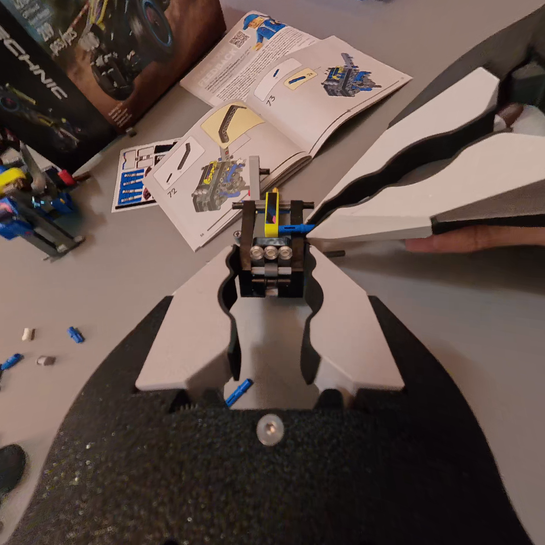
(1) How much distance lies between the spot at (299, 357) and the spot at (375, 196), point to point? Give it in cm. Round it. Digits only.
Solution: 11
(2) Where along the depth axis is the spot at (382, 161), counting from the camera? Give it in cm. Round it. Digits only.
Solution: 11
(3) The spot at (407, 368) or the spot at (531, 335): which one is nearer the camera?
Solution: spot at (407, 368)
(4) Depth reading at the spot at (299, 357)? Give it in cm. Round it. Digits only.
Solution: 16
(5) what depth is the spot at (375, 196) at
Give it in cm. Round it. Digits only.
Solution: 11
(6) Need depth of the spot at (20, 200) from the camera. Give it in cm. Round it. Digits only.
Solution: 18
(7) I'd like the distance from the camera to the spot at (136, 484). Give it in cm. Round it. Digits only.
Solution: 4
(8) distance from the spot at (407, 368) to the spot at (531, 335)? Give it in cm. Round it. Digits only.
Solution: 15
